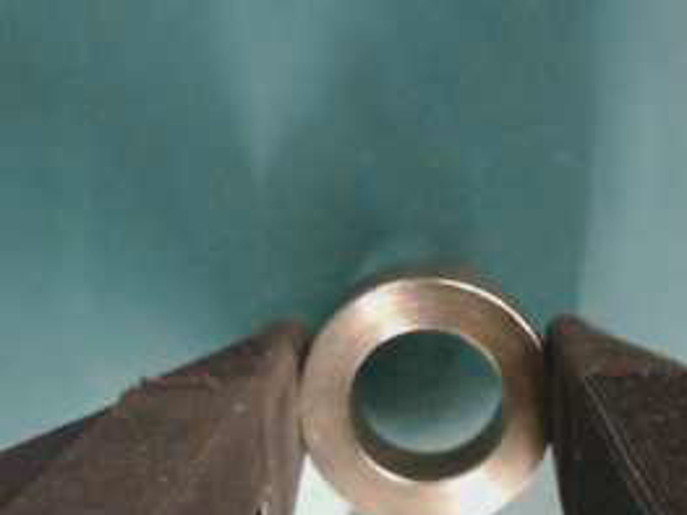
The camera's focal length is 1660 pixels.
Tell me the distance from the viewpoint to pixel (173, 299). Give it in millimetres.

Maybe 153 mm.

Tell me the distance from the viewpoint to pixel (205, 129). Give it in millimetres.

Maybe 151 mm.

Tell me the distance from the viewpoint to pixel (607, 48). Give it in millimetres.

Maybe 149 mm.

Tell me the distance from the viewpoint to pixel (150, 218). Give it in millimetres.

Maybe 152 mm.

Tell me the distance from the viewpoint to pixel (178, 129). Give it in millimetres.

Maybe 151 mm.

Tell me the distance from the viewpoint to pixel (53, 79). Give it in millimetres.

Maybe 150 mm.

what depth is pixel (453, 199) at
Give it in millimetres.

Somewhere near 151 mm.

